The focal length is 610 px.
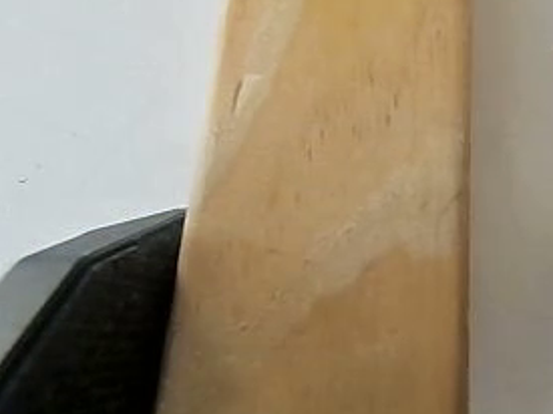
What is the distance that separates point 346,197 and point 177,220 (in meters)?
0.024

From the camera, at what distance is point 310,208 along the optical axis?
0.257 ft

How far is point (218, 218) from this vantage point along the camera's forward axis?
0.262ft

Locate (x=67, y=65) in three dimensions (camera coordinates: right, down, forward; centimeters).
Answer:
(-3.6, -2.5, 11.5)

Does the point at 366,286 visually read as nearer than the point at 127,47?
Yes

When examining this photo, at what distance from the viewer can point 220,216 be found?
0.262 feet

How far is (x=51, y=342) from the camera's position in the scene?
0.065 metres

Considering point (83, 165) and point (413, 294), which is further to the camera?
point (83, 165)

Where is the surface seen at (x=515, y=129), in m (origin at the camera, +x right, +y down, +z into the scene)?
(0.041, -0.013, 0.100)

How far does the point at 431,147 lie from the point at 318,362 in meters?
0.031

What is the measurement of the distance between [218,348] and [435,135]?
1.50 inches

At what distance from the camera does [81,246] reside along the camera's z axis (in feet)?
0.257

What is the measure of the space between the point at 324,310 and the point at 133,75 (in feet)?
0.201

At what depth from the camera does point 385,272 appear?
74mm

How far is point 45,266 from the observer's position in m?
0.073

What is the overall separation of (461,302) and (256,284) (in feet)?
0.083

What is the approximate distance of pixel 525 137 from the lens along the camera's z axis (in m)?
0.099

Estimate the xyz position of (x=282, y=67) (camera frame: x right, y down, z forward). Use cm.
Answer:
(0.1, -1.9, 8.4)

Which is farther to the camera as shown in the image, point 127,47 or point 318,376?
point 127,47

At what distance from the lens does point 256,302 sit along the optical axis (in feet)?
0.249
